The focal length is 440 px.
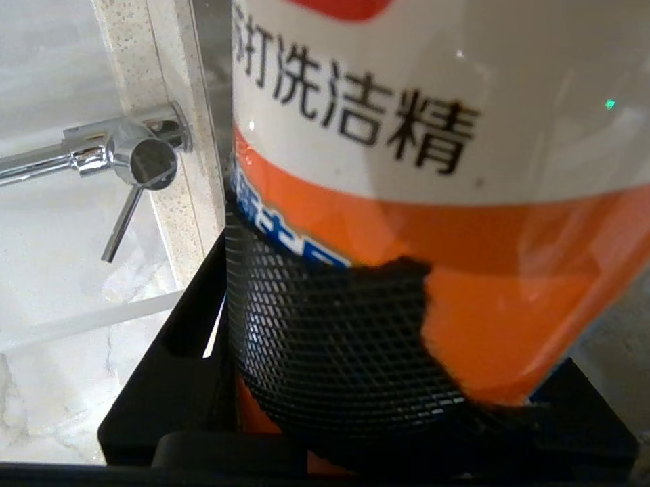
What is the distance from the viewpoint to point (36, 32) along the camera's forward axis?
0.38 m

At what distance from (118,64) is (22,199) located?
172mm

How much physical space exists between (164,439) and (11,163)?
0.39 meters

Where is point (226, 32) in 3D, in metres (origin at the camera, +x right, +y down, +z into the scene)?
(-0.083, -0.178, 0.368)

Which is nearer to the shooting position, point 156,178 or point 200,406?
point 200,406

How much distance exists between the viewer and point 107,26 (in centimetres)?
40.6

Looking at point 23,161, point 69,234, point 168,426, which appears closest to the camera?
point 168,426

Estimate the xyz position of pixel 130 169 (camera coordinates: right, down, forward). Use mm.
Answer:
(-163, -62, 361)

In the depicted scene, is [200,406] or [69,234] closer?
[200,406]

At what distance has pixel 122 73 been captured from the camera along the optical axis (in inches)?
16.68

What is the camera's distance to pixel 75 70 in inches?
16.00

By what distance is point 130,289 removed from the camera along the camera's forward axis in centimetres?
58.3

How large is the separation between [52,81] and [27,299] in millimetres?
268

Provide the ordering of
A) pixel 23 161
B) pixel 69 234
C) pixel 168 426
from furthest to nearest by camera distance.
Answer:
1. pixel 69 234
2. pixel 23 161
3. pixel 168 426

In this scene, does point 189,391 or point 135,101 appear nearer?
point 189,391

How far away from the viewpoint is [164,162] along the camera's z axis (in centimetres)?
37.2

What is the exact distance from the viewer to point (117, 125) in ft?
1.27

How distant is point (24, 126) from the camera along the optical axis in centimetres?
40.6

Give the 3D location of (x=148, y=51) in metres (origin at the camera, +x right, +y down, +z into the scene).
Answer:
(-0.175, -0.191, 0.427)

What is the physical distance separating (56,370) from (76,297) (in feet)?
0.43

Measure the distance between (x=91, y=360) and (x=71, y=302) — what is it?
11.8 centimetres

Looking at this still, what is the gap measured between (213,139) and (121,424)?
0.38m

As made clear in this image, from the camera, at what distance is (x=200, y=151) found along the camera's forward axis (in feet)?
1.40
